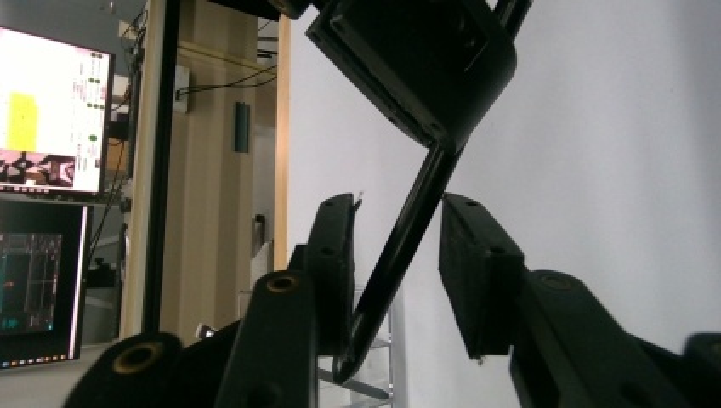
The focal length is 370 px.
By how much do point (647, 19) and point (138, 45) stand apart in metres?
1.734

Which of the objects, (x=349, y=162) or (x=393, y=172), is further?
(x=349, y=162)

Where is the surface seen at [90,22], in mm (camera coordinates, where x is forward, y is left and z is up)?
(1822, 1342, 899)

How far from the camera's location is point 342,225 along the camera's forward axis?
0.090 metres

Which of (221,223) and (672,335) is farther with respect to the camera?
(221,223)

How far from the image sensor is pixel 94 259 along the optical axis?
66.12 inches

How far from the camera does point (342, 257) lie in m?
0.077

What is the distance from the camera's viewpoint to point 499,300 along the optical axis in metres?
0.075

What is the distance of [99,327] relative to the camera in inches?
69.80

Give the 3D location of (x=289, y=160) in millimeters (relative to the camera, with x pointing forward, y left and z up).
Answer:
(472, 89, 54)

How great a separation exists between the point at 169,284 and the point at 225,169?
0.477 meters

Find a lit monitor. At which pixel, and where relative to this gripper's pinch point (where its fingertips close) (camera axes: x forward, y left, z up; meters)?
[51,111], offset (1.363, 1.256, 0.377)

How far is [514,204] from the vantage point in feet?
0.673

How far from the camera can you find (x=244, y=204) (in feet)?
4.892

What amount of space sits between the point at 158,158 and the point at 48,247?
3.090ft

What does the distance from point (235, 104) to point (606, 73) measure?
60.37 inches

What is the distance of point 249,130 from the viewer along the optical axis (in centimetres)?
154.4
